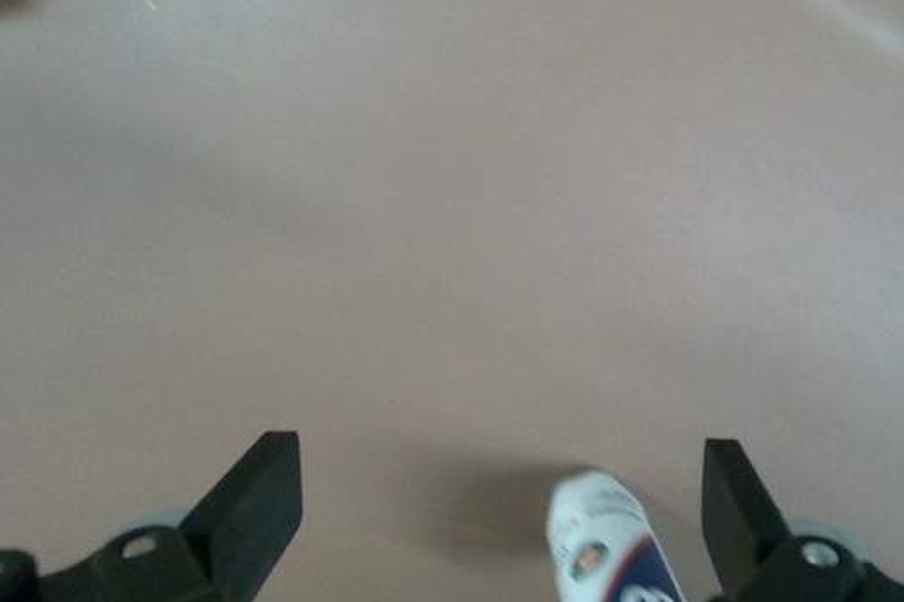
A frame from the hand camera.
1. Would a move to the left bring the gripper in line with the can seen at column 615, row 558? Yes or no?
No
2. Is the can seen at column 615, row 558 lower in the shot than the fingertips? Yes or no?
Yes.
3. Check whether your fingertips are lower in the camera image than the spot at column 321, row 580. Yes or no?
No.
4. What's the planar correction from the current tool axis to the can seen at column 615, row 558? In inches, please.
It's 2.0 in to the right and 6.5 in down.
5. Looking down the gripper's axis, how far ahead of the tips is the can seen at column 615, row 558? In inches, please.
Around 9.3 in to go.
